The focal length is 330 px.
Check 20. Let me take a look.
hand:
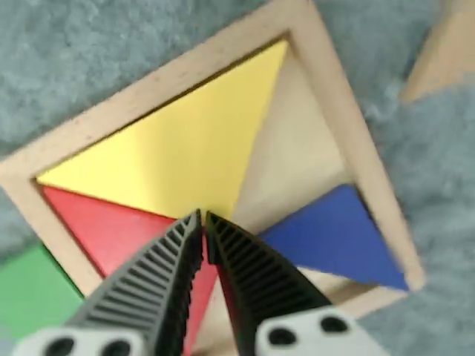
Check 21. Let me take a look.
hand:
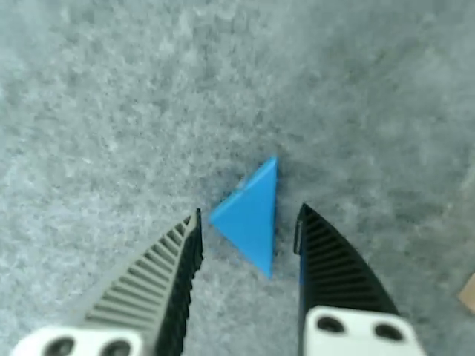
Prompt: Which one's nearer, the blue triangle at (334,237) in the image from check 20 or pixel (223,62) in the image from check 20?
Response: pixel (223,62) in the image from check 20

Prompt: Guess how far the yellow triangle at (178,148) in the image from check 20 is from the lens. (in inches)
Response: 4.5 inches

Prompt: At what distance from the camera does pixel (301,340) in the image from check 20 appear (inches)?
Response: 2.7 inches

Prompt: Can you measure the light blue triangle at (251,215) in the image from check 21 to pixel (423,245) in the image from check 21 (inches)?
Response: 3.0 inches

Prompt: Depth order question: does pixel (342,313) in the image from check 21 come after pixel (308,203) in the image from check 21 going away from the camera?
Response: no

